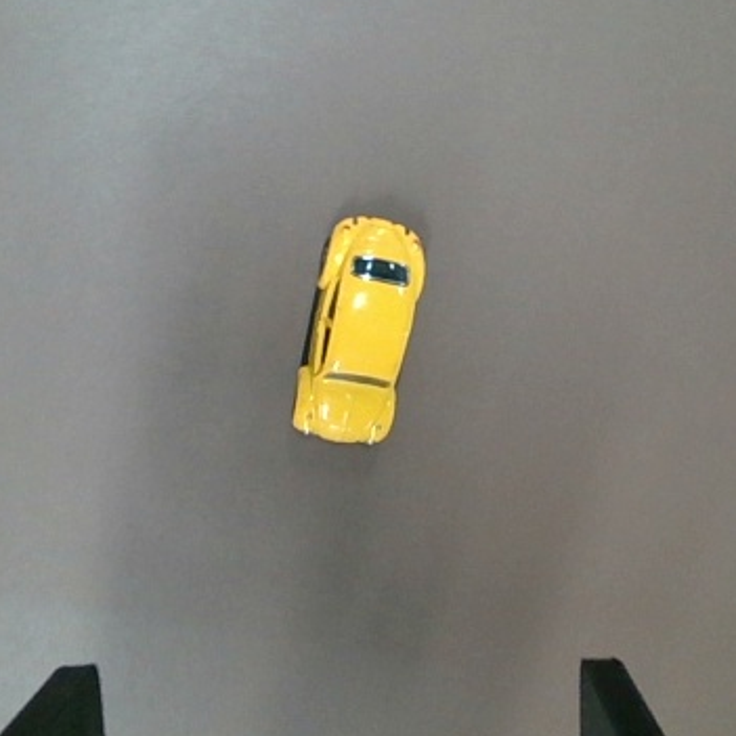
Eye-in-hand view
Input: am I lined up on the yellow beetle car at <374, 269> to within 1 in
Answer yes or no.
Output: no
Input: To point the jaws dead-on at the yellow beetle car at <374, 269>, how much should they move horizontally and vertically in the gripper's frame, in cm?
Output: 0.2 to the right, 8.5 up
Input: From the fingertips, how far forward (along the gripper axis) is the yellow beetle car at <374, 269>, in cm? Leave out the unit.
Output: 21.1
